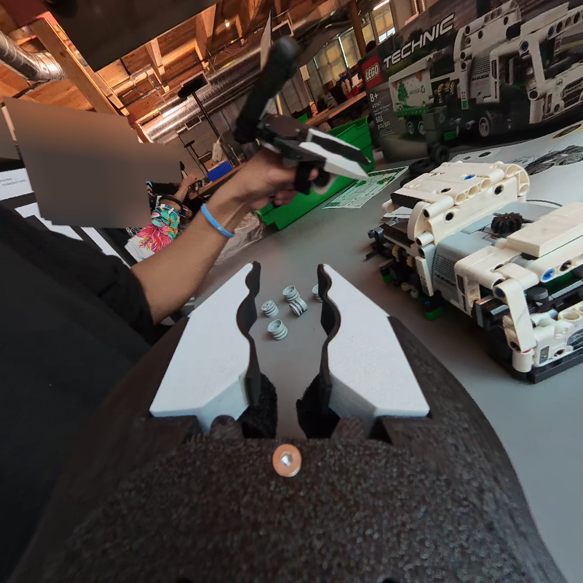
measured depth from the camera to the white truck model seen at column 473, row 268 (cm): 12.9
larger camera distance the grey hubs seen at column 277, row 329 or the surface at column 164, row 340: grey hubs seen at column 277, row 329
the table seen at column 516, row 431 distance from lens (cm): 12.2
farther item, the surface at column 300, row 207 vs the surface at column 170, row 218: surface at column 170, row 218
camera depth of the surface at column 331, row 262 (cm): 33.5
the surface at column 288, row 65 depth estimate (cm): 27.2
